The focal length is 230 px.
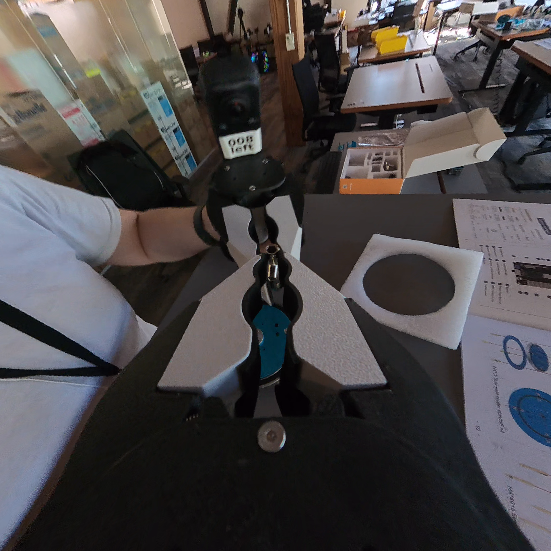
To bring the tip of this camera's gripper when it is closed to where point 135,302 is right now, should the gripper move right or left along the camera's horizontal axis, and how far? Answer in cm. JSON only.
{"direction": "left", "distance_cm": 113.7}

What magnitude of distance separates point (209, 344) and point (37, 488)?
0.958 ft

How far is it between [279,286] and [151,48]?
3798 mm

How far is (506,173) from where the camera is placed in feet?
7.03

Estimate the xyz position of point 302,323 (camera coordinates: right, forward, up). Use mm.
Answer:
(10, 84, -18)

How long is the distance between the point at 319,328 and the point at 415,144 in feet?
4.83

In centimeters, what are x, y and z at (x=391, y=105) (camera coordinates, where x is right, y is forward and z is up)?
(86.9, 173.1, 127.3)

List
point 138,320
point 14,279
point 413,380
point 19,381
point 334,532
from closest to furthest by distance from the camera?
point 334,532
point 413,380
point 19,381
point 14,279
point 138,320

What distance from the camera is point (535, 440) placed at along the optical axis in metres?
0.17

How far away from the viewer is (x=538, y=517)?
0.15 metres

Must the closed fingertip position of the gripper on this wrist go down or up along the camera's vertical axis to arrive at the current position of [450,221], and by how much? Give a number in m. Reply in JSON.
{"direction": "up", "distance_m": 0.061}

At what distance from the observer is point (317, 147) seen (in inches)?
121.10

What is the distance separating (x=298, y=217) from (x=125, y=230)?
0.33m

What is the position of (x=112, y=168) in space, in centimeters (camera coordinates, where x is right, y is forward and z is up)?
(-118.3, 168.3, 77.8)

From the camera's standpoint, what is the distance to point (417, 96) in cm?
172.7

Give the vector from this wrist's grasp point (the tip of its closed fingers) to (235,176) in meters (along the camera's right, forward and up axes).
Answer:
(-0.038, 0.075, 0.084)

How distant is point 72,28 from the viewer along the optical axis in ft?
6.30

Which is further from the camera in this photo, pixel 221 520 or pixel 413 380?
pixel 413 380

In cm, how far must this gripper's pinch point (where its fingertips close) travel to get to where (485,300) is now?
23.5

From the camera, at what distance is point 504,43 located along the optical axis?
245.6cm

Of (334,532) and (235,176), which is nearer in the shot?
(334,532)

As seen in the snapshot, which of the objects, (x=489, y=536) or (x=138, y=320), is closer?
(x=489, y=536)

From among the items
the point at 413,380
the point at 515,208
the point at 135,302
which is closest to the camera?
the point at 413,380

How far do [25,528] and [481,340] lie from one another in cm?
44.2

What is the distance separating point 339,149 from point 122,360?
165.0 cm

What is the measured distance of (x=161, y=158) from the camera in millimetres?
2839

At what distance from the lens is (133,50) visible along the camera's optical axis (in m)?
2.40
